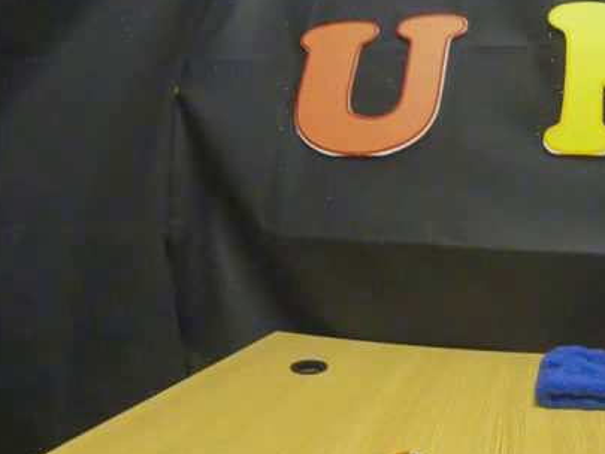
The surface at (221, 138) lies at roughly 87.5 centimeters from the camera.
The depth of the surface at (227, 293) is 88.8 centimeters.
The surface at (284, 102) and the surface at (290, 169) are 14.1 centimeters apart.
The segment joining the surface at (548, 124) and the surface at (221, 138) has a length of 56.9 centimeters.
The depth of the surface at (465, 76) is 68.2 centimeters.
The distance of the surface at (463, 294) from the surface at (465, 76) is about 38.3 centimeters.
Comparing the surface at (463, 294) and the surface at (290, 169), the more distant object is the surface at (290, 169).
In the depth comparison of the surface at (284, 102) and the surface at (548, 124), the closer one is the surface at (548, 124).
